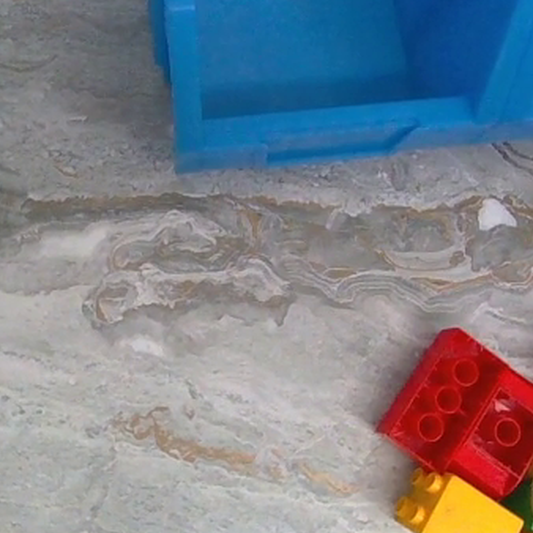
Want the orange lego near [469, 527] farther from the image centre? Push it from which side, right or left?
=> left
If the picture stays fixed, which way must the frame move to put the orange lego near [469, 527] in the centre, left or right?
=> right
